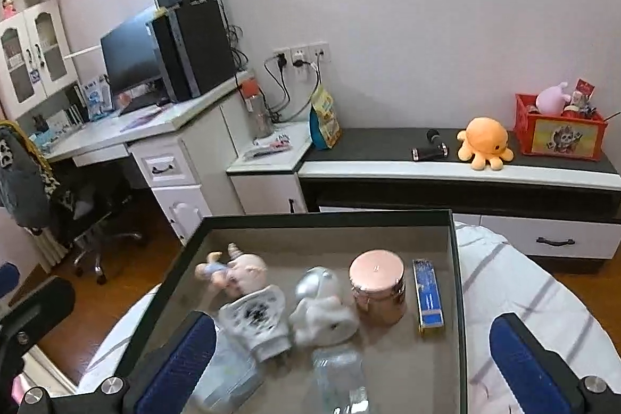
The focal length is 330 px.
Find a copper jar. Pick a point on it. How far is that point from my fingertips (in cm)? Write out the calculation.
Where the fingertips would meet: pixel (353, 313), depth ≈ 12.9 cm
Copper jar: pixel (375, 272), depth ≈ 26.5 cm
Ahead = object depth - fingertip depth = 26.5 - 12.9 = 13.6 cm
Right of the fingertips ≈ 2.0 cm
Down from the fingertips ≈ 0.4 cm
Straight-line distance = sqrt(ahead^2 + right^2 + down^2) = sqrt(13.6^2 + 2.0^2 + 0.4^2) = 13.8 cm
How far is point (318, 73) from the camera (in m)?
1.247
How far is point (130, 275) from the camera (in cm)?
147.8
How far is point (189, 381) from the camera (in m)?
0.083
